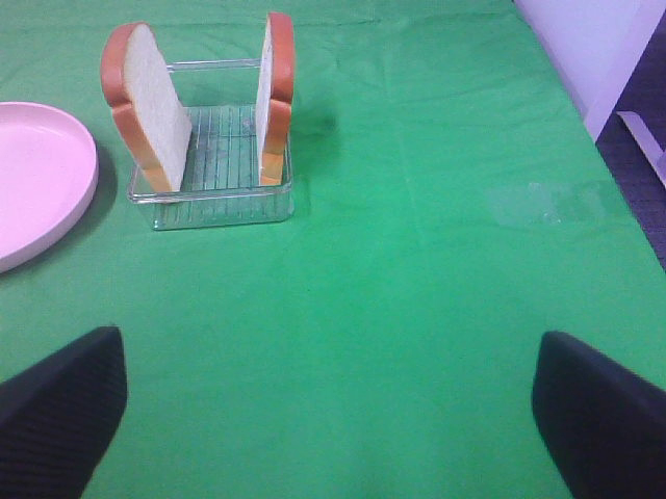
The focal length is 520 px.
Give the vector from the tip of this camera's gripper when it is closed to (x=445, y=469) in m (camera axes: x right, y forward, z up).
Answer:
(0.069, 0.200, -0.115)

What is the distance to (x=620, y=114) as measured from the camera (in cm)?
160.7

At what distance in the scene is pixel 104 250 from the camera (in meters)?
0.439

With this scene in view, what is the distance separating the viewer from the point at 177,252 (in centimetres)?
43.6

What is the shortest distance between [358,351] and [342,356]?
1.2 cm

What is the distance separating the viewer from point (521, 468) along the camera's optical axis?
1.051 feet

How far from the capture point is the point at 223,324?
0.390 m

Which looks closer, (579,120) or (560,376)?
(560,376)

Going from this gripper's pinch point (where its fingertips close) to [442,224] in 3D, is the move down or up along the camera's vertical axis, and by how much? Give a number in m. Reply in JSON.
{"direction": "up", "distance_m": 0.037}

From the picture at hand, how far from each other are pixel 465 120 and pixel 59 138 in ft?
1.322

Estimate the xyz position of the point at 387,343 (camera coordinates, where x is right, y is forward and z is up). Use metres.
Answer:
(0.039, 0.376, -0.081)

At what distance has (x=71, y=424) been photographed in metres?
0.091

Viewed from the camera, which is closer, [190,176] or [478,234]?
[478,234]

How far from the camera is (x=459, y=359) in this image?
1.207 ft

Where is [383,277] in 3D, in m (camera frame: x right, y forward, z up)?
(0.040, 0.414, -0.037)

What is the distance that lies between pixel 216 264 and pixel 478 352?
8.42 inches

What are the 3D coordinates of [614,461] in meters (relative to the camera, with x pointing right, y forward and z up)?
(0.050, 0.093, -0.041)

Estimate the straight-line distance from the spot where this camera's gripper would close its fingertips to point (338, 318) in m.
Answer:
0.272

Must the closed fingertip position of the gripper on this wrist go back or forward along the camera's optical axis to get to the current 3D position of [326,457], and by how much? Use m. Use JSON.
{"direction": "forward", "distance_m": 0.206}

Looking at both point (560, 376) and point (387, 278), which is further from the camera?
point (387, 278)

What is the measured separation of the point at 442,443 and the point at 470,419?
0.083ft

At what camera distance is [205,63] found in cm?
53.7

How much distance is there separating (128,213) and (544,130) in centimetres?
41.1

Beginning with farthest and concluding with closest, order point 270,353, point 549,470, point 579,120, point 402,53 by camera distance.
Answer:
point 402,53 > point 579,120 > point 270,353 > point 549,470

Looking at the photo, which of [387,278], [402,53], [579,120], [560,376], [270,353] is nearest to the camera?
[560,376]

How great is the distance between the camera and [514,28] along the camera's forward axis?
0.661m
